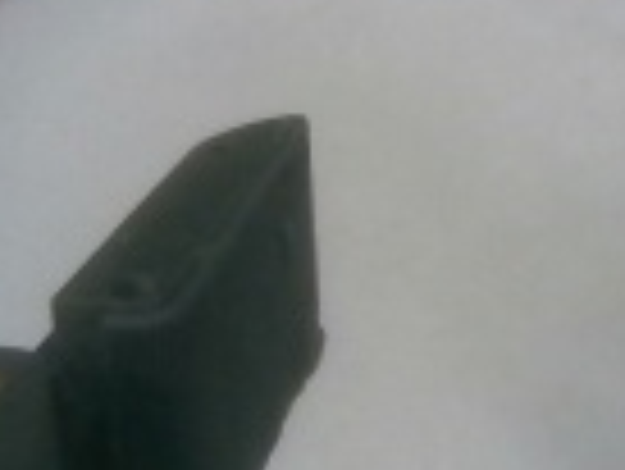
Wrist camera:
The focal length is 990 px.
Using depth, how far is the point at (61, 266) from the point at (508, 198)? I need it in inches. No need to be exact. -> approx. 4 inches
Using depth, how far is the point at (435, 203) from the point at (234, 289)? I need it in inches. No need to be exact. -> approx. 5 inches
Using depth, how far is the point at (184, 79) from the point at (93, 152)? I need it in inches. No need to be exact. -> approx. 1 inch
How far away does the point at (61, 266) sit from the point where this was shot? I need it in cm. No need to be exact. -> approx. 24 centimetres
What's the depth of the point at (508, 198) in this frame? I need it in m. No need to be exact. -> approx. 0.21 metres
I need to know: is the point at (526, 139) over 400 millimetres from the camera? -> no
